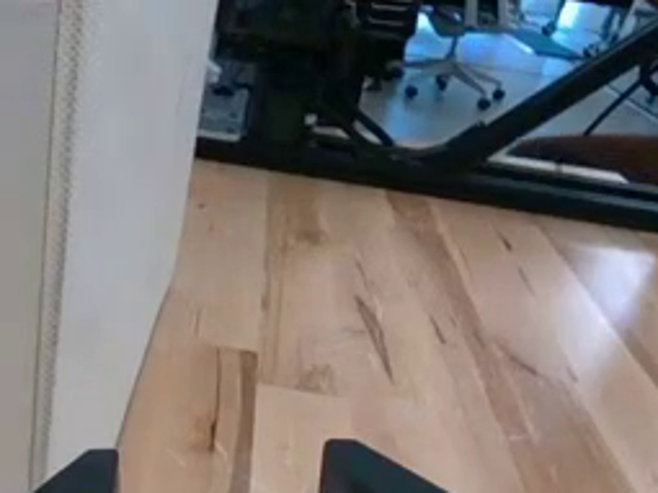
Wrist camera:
the point at [295, 380] z distance from camera ... 414 mm
the point at [19, 3] depth ... 163 mm
the point at [9, 298] camera distance ... 185 mm
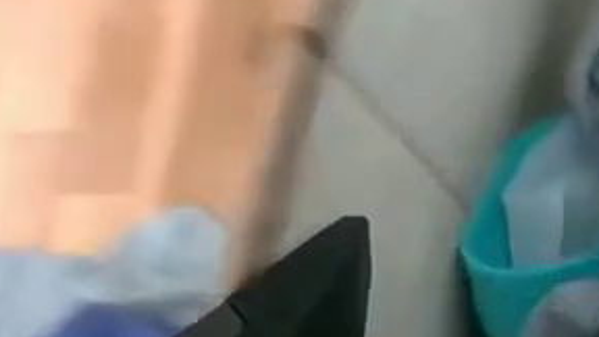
the point at [50, 23] z distance from camera ... 405 mm
the point at [129, 304] depth ... 321 mm
the point at [211, 331] camera distance ... 72 mm
